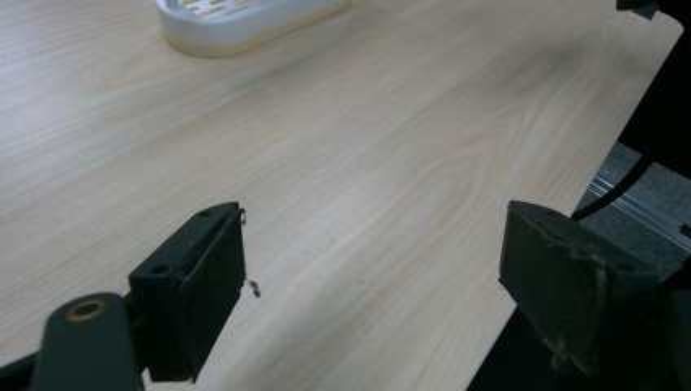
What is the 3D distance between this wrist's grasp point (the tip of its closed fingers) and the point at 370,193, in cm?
7.0

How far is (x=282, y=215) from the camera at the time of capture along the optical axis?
0.164 metres

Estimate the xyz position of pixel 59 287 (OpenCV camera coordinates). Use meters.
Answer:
(-0.106, 0.035, 0.130)

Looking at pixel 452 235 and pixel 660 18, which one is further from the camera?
pixel 660 18

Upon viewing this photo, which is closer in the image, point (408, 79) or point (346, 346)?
point (346, 346)

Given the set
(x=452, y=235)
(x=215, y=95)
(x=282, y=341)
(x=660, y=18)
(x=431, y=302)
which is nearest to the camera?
(x=282, y=341)

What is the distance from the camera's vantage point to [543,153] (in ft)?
0.728

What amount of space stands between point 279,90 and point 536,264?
0.182 meters

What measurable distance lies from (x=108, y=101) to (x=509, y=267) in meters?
0.211

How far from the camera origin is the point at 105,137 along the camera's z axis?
0.176 metres

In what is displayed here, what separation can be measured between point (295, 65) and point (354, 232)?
0.432 feet

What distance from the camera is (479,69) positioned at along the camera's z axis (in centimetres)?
27.0

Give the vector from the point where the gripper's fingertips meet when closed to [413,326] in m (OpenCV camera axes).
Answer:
(0.018, 0.048, 0.032)

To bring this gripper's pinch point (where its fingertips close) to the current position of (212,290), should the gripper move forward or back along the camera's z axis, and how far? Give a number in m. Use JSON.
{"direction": "back", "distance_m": 0.035}

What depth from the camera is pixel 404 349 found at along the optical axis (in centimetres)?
13.9

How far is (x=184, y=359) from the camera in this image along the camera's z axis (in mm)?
65

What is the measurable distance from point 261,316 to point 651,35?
0.462m

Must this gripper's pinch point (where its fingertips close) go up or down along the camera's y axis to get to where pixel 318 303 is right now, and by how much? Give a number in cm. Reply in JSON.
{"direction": "down", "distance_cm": 3.8}

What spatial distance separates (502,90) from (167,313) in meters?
0.264

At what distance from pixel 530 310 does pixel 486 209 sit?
11.3 centimetres

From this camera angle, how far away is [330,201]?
17.4cm

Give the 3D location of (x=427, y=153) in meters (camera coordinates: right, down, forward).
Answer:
(0.049, -0.024, 0.206)

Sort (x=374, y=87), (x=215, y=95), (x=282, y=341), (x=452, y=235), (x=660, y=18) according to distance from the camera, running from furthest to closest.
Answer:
(x=660, y=18), (x=374, y=87), (x=215, y=95), (x=452, y=235), (x=282, y=341)

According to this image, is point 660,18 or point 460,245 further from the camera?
point 660,18

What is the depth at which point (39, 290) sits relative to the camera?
0.129 metres

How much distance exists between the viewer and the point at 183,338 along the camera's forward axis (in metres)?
0.064

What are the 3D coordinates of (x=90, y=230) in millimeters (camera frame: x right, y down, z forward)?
(-105, 15, 145)
